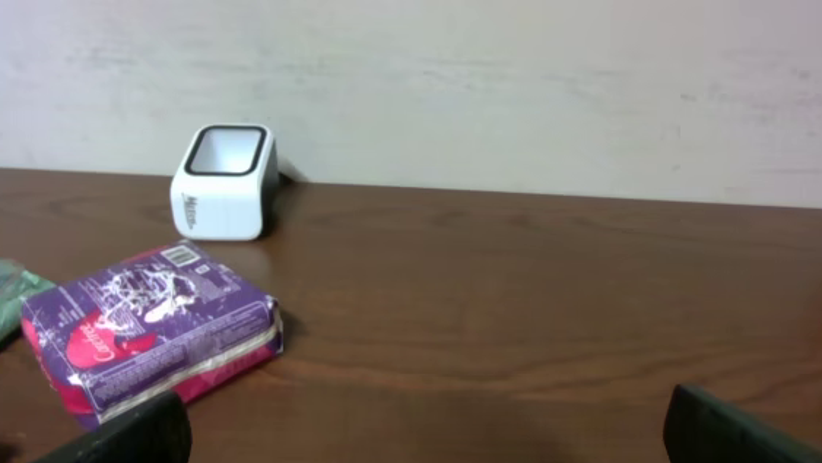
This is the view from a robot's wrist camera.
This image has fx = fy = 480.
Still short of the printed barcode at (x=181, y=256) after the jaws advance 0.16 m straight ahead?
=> yes
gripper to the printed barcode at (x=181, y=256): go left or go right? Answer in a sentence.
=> Measured against the claw, the printed barcode at (x=181, y=256) lies left.
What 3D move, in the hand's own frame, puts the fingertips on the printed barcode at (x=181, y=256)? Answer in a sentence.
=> In gripper coordinates, the offset from the fingertips to the printed barcode at (x=181, y=256) is 0.178 m to the left, 0.071 m down and 0.247 m forward.
